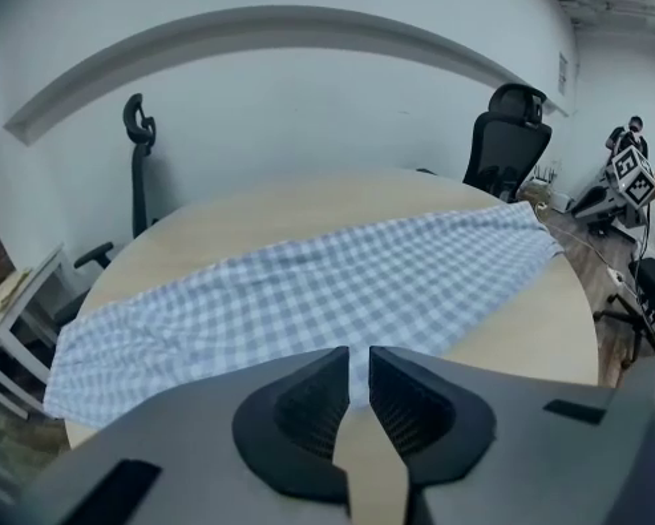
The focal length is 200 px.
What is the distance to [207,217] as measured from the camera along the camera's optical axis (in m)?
0.481

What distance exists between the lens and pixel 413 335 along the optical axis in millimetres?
168

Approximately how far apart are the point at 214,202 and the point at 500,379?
697 mm

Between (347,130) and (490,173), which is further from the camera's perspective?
(347,130)

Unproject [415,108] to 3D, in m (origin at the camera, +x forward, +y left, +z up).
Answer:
(1.010, -0.538, 1.004)

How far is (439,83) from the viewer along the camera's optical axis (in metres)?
0.931

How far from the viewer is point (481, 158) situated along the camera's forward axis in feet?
2.263

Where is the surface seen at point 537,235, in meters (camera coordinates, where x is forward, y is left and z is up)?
(0.255, -0.391, 0.045)

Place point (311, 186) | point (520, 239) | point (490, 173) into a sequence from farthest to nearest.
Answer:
point (490, 173) > point (311, 186) > point (520, 239)

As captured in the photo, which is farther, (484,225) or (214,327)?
(484,225)

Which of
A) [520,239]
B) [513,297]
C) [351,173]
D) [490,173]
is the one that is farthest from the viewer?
[490,173]

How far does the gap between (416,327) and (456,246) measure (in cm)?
16.1

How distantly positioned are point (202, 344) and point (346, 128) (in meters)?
1.182

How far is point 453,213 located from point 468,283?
176 mm

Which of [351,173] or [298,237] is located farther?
[351,173]

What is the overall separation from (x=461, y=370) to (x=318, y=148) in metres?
1.173

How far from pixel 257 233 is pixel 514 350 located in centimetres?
40.9

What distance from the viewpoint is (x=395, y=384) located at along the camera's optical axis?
79 mm

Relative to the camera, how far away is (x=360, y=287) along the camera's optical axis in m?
0.226

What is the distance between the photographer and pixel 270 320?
20.5cm

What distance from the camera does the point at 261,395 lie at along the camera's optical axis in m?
0.066

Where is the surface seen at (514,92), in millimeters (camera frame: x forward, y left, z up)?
(454, -769, 729)

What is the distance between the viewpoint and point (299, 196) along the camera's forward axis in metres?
0.509
